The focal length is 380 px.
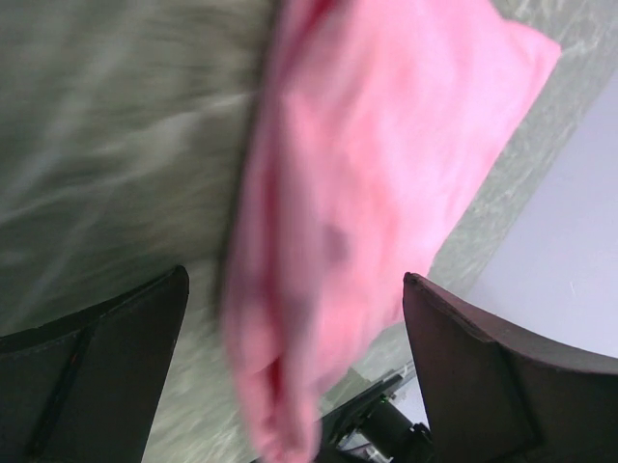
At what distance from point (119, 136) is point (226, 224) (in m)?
0.058

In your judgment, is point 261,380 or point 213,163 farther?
point 261,380

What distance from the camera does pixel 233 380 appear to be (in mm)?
230

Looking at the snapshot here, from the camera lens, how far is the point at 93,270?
0.121 metres

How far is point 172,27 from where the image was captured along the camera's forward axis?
0.328 feet

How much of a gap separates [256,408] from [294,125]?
0.124 meters

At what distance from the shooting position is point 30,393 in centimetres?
6.7

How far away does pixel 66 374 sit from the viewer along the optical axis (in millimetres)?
77

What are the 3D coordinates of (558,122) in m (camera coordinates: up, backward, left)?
(0.152, -0.512, -0.344)

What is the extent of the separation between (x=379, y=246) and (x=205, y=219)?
0.112m

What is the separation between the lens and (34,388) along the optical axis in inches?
2.69

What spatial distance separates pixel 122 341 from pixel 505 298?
75.2 cm

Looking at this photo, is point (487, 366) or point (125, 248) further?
point (125, 248)

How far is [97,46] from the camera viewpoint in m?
0.090

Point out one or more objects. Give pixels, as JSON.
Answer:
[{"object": "pink t-shirt", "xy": [386, 144]}]

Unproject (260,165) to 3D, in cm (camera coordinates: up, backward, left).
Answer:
(2.4, -13.2, 1.6)

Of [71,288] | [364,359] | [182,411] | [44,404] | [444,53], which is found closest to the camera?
[44,404]

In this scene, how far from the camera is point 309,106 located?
0.124m
